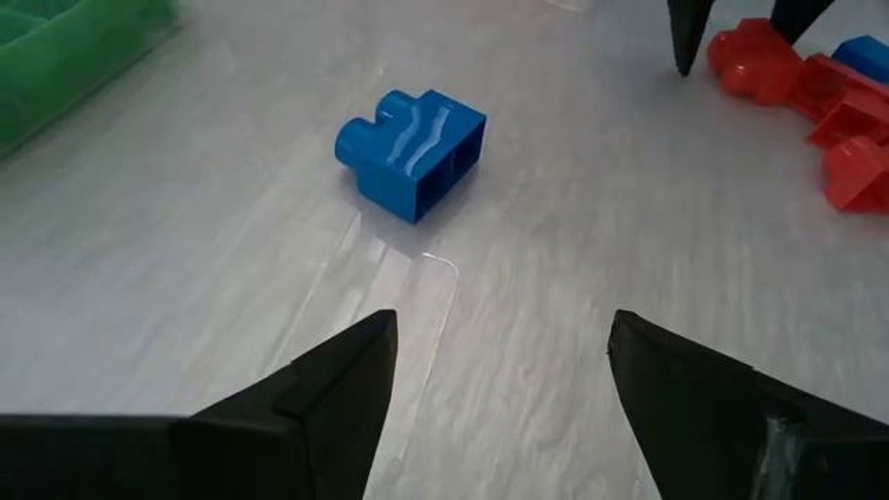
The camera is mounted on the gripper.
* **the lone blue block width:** 0.068 m
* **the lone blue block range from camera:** 0.213 m
